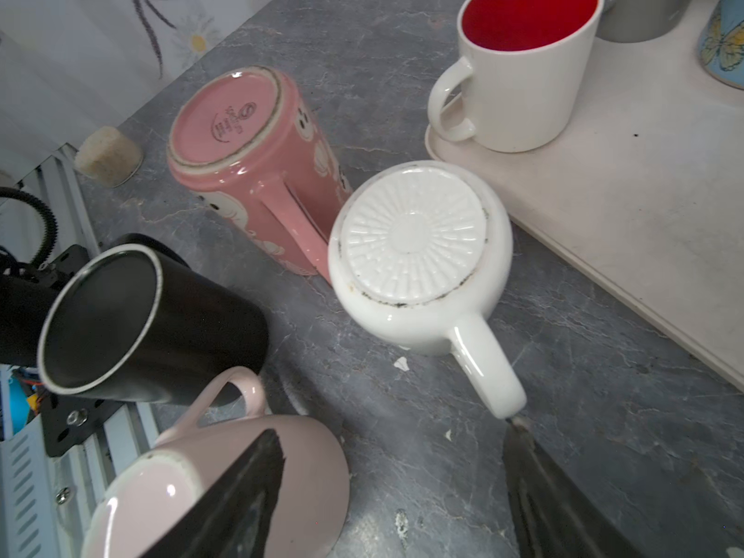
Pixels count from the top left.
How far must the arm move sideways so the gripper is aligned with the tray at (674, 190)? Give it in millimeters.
193 millimeters to the right
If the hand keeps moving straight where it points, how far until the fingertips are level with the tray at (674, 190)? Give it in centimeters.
14.7 centimeters
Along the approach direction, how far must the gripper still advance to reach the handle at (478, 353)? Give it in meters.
0.040 meters
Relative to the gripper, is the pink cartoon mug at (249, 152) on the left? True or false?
true
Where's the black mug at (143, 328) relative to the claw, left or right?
left
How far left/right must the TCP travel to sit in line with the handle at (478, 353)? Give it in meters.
0.038 meters to the right
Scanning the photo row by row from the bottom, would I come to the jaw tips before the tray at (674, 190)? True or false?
true
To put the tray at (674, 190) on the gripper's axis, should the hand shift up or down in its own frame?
up
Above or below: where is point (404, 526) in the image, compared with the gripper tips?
below
